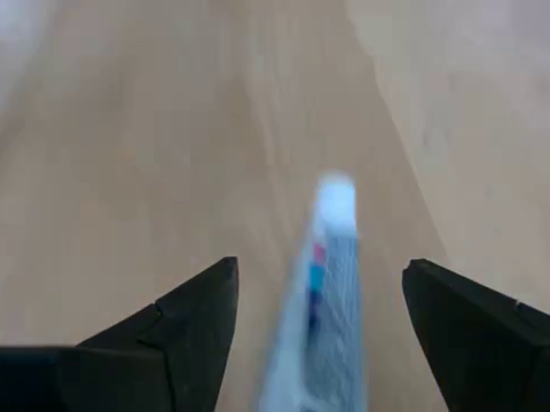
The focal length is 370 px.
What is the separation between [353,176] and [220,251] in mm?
73

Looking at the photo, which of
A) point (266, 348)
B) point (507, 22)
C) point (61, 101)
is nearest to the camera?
point (266, 348)

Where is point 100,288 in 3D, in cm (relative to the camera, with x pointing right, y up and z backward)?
(-6.3, -3.0, -13.6)

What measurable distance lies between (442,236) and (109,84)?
0.187 m

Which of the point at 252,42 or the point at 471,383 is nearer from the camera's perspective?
the point at 471,383

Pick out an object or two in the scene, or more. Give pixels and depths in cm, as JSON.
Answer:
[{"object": "tube", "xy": [327, 287], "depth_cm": 14.3}]

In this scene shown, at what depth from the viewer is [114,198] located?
16.1cm

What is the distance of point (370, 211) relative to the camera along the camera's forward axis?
0.168 m

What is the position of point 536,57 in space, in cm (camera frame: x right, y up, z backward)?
(18.8, 10.7, -26.4)

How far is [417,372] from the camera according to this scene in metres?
0.127

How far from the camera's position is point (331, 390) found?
121 millimetres

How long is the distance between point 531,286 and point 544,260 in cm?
1.8

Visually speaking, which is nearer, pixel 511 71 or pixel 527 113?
pixel 527 113

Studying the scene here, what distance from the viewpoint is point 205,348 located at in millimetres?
77

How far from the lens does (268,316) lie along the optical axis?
13.5cm

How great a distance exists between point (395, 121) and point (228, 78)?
9.8cm

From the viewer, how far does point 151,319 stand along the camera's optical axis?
0.226ft

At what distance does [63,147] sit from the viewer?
176 millimetres
